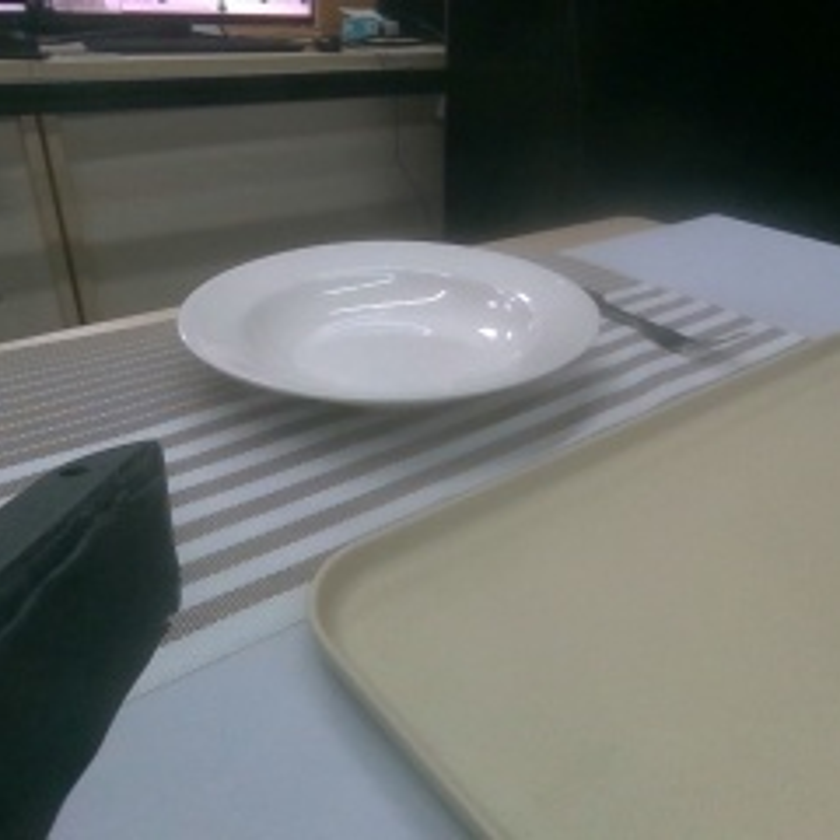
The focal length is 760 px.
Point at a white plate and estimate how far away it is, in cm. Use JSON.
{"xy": [390, 320], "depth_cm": 44.6}
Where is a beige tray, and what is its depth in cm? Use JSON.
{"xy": [691, 593], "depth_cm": 25.7}
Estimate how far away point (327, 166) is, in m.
1.70
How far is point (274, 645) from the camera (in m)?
0.23
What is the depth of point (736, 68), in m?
1.07
